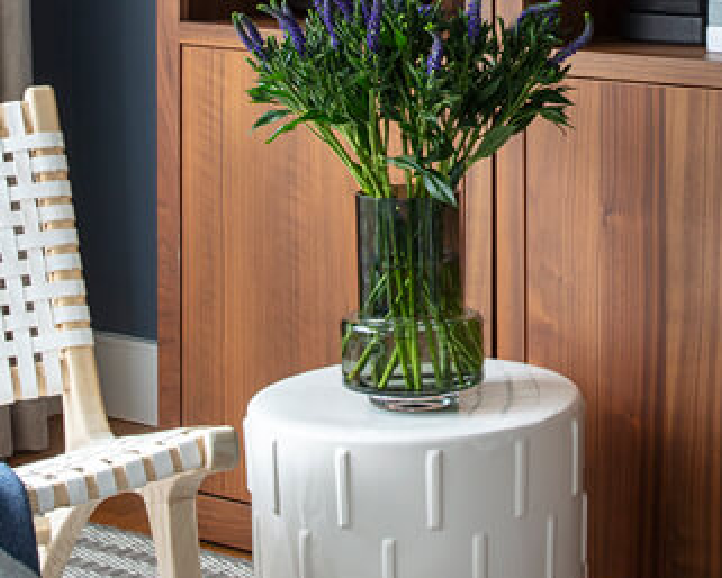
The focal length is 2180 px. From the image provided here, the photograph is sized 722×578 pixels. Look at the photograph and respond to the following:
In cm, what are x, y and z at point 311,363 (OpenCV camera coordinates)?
(-7, 10, 291)

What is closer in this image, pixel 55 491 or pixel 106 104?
pixel 55 491

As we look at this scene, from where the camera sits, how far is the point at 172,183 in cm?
303

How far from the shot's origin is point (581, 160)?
2.59 meters

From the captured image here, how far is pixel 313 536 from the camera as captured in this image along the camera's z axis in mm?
2312

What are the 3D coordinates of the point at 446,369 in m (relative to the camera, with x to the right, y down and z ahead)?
(0.09, 0.09, 2.35)

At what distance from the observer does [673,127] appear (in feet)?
8.20

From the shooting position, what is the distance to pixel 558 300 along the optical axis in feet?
8.67

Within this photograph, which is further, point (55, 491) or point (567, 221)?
point (567, 221)

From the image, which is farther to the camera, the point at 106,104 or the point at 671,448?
the point at 106,104

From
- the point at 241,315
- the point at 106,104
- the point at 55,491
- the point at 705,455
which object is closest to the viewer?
the point at 55,491

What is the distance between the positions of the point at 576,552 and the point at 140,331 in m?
1.44

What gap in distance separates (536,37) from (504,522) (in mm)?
515

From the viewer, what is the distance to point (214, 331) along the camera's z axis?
9.92 feet

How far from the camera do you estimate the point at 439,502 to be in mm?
2267

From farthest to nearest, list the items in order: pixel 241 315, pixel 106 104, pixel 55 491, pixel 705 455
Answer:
pixel 106 104
pixel 241 315
pixel 705 455
pixel 55 491

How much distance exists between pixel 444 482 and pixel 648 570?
0.46 meters

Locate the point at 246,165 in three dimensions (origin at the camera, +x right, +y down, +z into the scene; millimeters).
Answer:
(-152, -164, 2935)

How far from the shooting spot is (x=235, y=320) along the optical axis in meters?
2.99

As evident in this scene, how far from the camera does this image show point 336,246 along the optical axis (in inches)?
113

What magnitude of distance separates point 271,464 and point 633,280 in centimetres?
51

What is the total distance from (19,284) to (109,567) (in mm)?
519

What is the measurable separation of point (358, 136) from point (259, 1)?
0.80 meters
